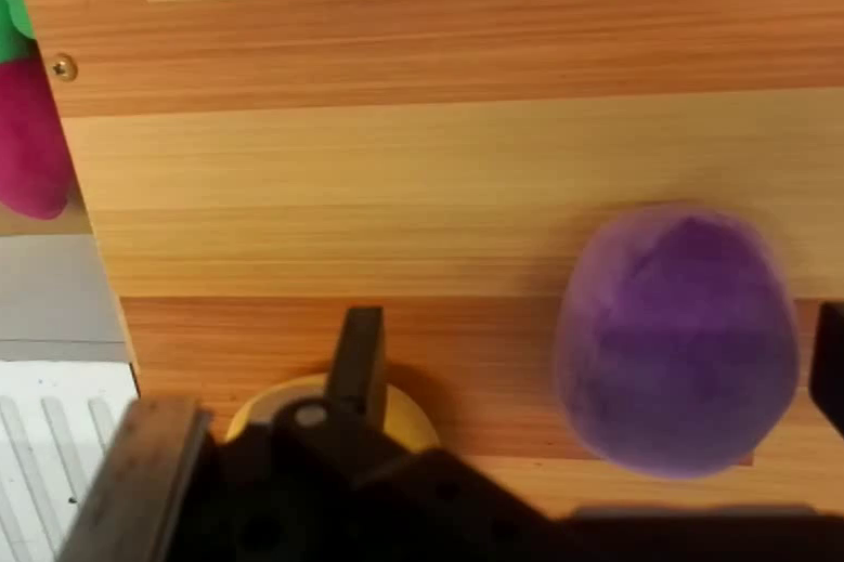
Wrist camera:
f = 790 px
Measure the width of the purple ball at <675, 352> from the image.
Around 5.9 centimeters across.
